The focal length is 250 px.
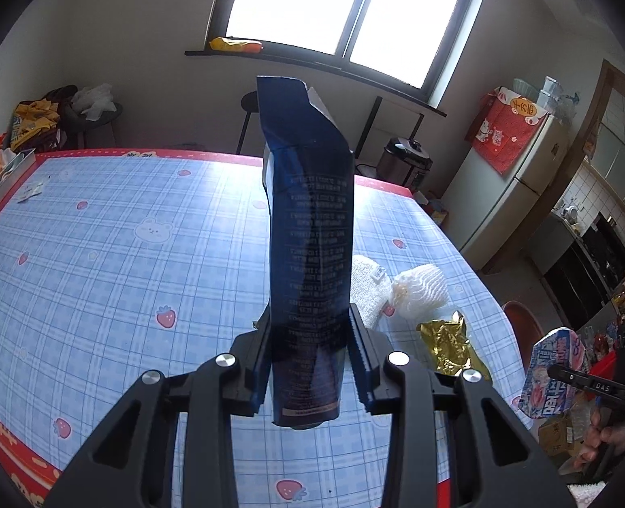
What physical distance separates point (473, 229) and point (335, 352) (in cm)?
171.4

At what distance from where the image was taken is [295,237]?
0.093 meters

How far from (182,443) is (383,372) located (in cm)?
22.3

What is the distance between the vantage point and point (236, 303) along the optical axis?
0.949 ft

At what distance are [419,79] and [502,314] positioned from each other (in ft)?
5.278

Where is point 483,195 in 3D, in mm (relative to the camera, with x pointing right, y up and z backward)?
(1123, 381, -1329)

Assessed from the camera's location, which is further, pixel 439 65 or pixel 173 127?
pixel 439 65

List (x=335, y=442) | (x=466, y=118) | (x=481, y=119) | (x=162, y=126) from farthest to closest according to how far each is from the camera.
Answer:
1. (x=466, y=118)
2. (x=481, y=119)
3. (x=162, y=126)
4. (x=335, y=442)

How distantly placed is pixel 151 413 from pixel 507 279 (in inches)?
105.24

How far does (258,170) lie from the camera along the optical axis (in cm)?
50.4

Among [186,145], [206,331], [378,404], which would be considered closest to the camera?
[378,404]

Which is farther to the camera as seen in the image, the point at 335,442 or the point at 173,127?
the point at 173,127

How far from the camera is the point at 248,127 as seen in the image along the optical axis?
3.730 feet

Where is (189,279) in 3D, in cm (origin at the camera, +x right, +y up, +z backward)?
(-15.7, -3.3, -29.1)

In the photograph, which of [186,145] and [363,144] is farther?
[363,144]

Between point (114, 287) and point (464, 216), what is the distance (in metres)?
1.842

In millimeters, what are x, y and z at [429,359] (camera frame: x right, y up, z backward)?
(163, -147, -299)

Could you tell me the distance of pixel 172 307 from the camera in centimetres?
25.8

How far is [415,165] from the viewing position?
1.130 m

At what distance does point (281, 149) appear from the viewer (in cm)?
8.8

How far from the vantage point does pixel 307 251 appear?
0.093 m

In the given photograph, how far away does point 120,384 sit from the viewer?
6.91 inches

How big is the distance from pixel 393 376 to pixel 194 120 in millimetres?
1344
